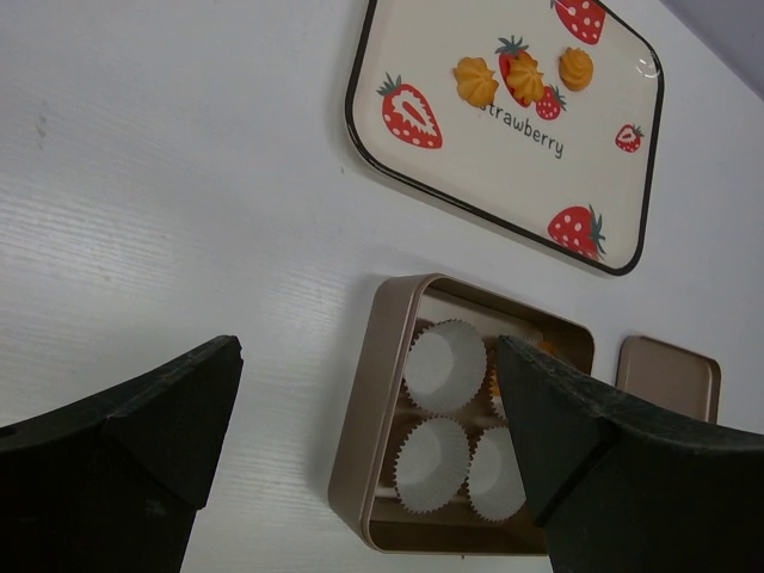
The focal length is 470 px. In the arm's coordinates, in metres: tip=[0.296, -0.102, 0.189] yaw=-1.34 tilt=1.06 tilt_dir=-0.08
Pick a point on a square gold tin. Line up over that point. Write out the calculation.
Square gold tin: pixel (364, 406)
Spot straight below the gripper: (244, 338)
Offset right in the picture ≈ 0.077 m
Offset up in the picture ≈ -0.047 m
Picture right, in the arm's axes = (cos(yaw), sin(yaw)) = (cos(-1.34), sin(-1.34)) = (0.229, -0.973)
Picture up, in the arm's axes = (-sin(yaw), cos(yaw)) = (0.973, 0.229)
Move = offset right × picture right + offset up × picture up = 0.077 × (0.229, -0.973) + (-0.047) × (0.973, 0.229) = (-0.028, -0.086) m
Target = tip + move = (0.296, -0.102) + (-0.028, -0.086) = (0.268, -0.188) m
Length of the move = √((-0.028)² + (-0.086)²) = 0.090 m
Lined up before the move (within 0.02 m)? 0.090 ≥ 0.02, so no
